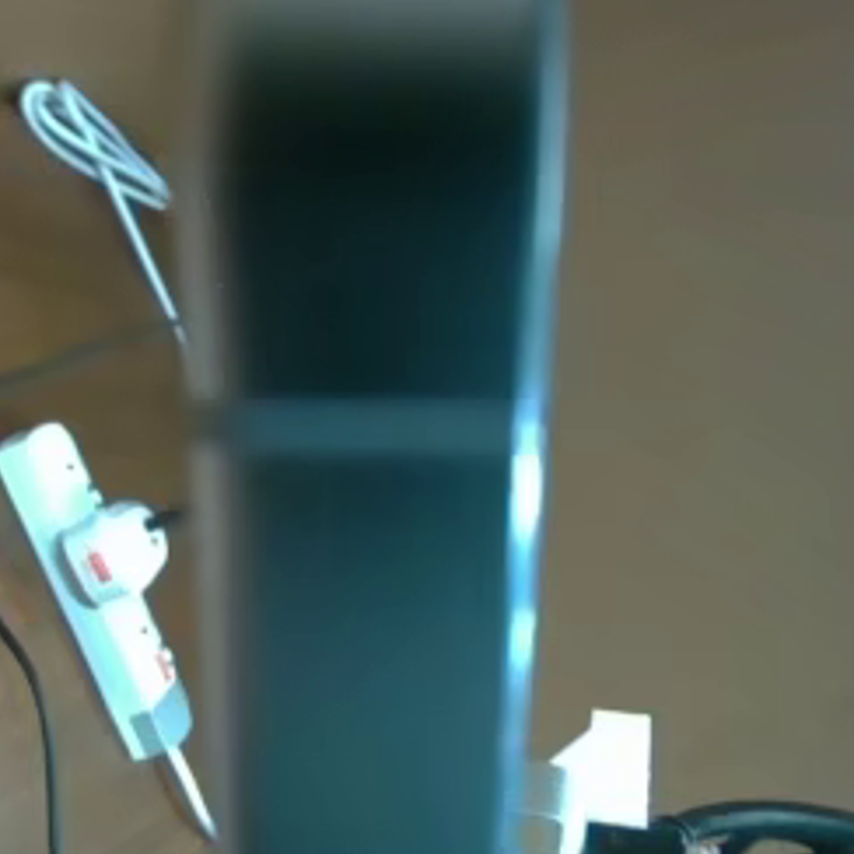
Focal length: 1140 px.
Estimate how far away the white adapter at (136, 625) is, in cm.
68.5
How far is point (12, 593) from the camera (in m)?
0.609
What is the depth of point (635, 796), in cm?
19.4
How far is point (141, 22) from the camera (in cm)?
74.5
